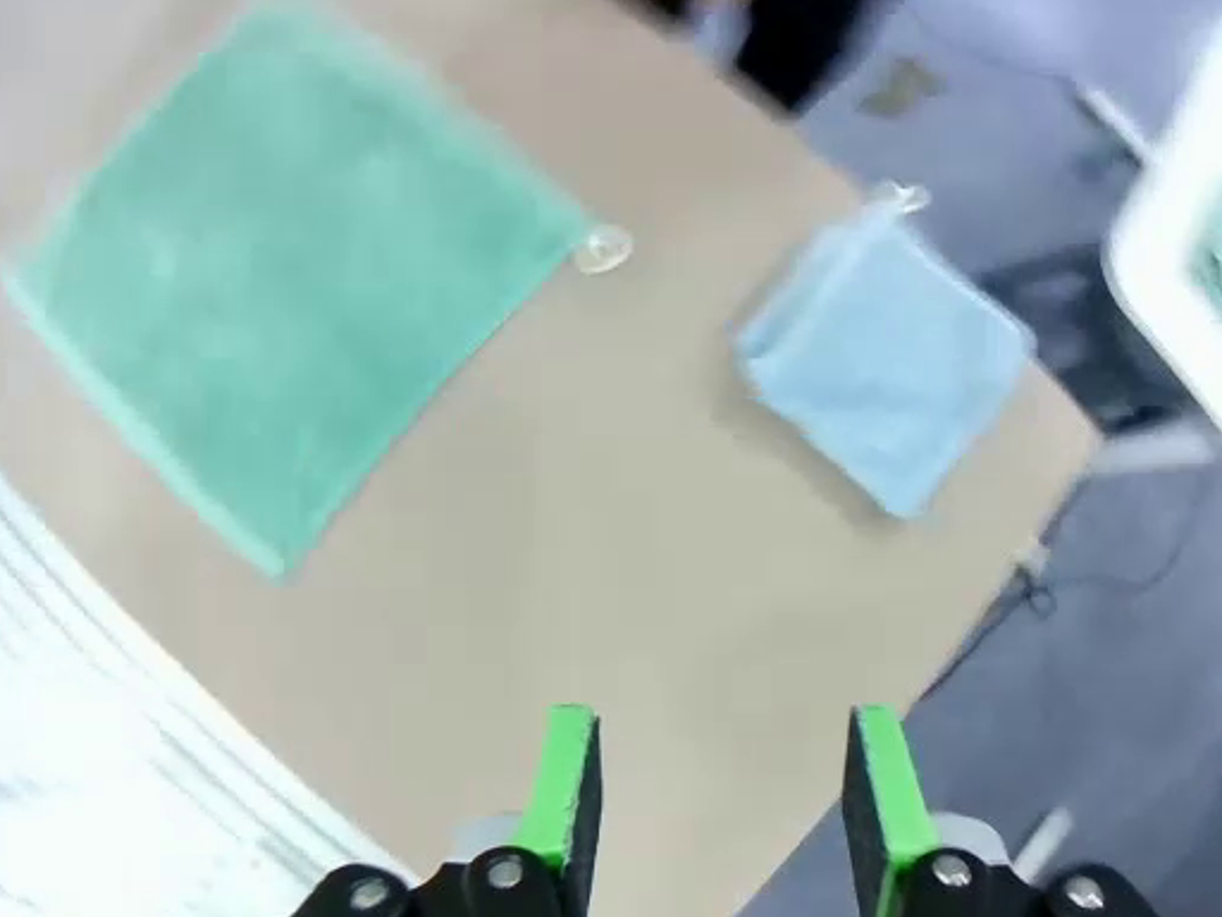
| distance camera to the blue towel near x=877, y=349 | 59.8 centimeters |
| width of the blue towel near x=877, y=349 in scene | 18.0 centimeters |
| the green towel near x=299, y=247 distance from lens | 53.9 centimeters |
